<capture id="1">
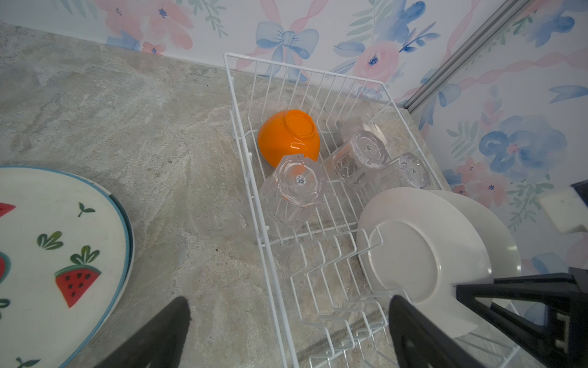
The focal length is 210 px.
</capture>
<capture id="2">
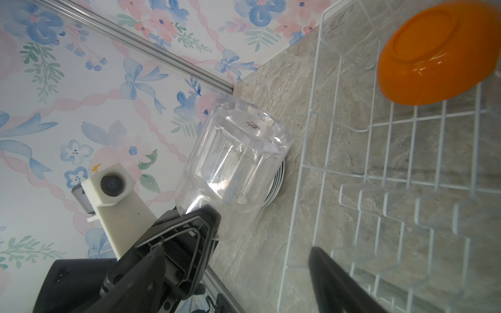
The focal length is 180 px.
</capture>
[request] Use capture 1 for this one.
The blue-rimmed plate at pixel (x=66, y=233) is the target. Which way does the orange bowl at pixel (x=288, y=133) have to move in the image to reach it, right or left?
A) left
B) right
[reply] A) left
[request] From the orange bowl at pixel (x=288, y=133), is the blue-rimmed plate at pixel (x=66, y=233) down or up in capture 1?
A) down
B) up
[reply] A) down
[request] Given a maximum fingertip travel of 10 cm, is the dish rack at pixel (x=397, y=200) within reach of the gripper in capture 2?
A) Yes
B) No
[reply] B) No
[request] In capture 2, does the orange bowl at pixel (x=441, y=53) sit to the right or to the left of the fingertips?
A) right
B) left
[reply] A) right
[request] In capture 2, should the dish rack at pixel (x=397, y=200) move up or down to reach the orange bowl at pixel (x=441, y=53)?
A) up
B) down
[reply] A) up
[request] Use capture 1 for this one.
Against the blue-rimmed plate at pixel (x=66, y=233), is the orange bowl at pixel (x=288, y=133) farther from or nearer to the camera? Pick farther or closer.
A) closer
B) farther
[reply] B) farther
